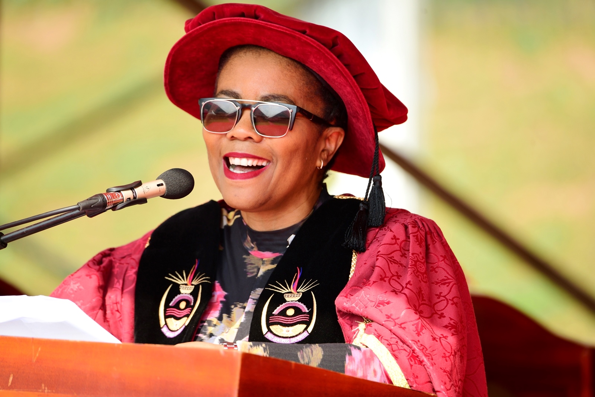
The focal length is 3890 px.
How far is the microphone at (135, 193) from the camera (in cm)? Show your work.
Edge pixels: (79, 207), (193, 178)
Actual size across the view ~ 14.2 cm
Size in the image = sqrt((193 - 79)**2 + (207 - 178)**2) = 118 px
Distance = focal length * actual size / size in the image = 3890 * 14.2 / 118 = 468.1 cm
